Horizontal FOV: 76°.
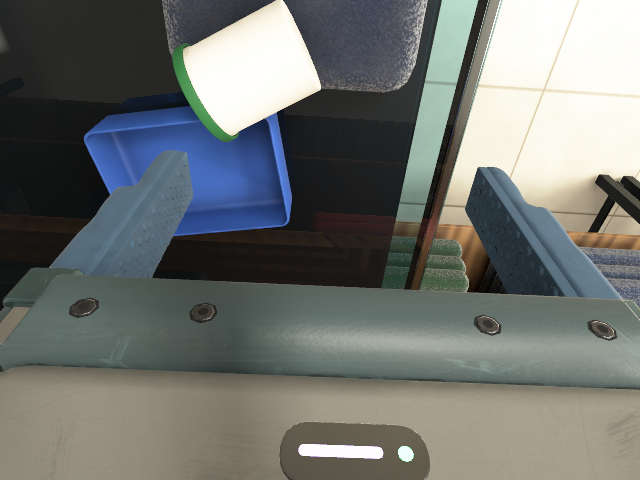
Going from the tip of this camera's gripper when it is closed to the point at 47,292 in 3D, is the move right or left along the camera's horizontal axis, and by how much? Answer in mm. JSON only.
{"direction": "left", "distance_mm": 54}

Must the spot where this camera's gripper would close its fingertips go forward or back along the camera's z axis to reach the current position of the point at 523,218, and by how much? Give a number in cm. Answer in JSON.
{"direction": "back", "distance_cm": 3.4}

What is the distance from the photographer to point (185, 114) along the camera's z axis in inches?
17.04

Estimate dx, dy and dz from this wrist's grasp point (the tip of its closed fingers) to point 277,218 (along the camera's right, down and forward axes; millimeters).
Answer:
(-57, -3, 341)

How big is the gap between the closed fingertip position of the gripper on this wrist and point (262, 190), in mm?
371

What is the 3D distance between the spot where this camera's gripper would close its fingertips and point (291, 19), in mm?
225

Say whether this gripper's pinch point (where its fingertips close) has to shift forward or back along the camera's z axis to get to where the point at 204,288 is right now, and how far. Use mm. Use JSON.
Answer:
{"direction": "back", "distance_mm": 85}

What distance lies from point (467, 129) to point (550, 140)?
0.969 feet

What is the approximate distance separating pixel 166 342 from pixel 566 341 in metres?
0.068

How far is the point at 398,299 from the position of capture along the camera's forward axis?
0.077m

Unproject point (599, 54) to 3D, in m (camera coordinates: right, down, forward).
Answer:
(0.848, -0.563, 1.238)

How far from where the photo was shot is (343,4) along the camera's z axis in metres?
0.347

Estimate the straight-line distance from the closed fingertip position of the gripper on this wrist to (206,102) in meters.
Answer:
0.200

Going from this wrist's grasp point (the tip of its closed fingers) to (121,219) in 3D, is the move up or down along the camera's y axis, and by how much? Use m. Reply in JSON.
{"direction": "down", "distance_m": 0.017}

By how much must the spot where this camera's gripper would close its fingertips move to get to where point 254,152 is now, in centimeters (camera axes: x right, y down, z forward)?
(-8.3, -8.2, 32.9)

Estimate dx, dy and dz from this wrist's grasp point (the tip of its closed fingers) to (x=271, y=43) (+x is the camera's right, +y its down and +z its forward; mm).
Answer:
(-40, -121, 138)

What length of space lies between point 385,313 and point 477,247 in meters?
1.195

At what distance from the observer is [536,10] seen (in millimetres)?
1170

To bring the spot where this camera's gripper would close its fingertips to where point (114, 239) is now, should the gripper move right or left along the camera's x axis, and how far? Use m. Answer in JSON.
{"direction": "left", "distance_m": 0.059}

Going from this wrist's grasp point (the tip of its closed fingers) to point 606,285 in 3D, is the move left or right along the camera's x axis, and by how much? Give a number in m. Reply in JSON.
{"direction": "right", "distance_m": 0.067}
